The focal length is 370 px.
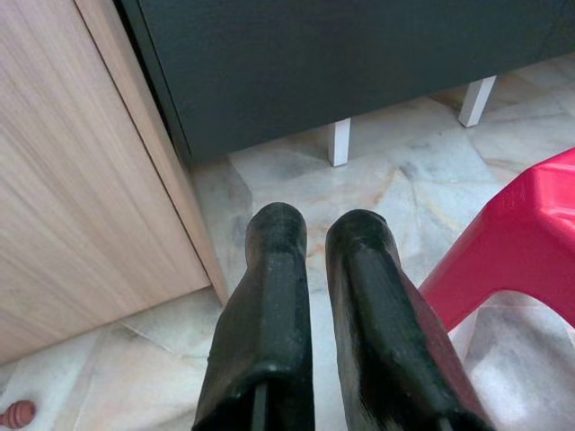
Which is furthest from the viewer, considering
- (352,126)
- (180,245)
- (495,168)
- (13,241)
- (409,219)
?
(352,126)

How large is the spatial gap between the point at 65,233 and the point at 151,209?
4.05 inches

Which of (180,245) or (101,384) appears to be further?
(101,384)

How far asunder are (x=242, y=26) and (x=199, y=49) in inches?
2.68

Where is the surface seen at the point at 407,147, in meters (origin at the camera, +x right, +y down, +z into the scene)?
(0.315, -0.184, 0.990)

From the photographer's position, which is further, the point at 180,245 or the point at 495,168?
the point at 495,168

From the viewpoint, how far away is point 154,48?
49.3 centimetres

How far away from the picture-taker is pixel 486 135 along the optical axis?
1.010 metres

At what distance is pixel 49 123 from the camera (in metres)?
0.340

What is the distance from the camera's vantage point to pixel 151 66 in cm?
50.4

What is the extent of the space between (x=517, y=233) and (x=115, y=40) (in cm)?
37.1

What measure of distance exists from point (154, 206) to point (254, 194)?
0.448m

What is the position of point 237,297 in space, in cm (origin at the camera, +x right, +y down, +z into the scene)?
(-1.1, 1.7, 7.6)

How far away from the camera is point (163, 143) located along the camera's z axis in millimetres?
434

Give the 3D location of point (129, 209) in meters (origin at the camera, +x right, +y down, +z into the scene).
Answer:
(-0.201, -0.007, 0.453)

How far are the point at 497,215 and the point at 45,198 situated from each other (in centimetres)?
45.0

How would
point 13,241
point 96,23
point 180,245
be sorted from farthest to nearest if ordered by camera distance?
point 180,245 > point 13,241 > point 96,23

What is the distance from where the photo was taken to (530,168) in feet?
1.012

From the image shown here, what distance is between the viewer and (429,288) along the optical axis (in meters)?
0.427

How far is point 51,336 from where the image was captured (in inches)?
22.94

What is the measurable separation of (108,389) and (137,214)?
368 millimetres

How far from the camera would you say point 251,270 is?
0.082 metres

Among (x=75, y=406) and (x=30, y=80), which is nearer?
(x=30, y=80)
